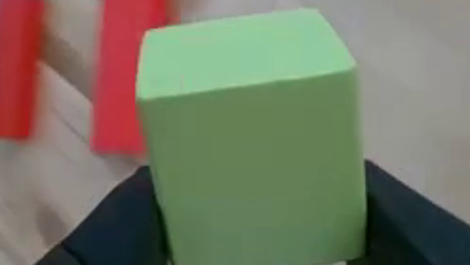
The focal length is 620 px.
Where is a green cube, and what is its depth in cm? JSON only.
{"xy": [246, 79], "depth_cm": 8.3}
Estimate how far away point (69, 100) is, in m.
0.312
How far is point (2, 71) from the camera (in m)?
0.318
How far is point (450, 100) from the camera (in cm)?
22.3
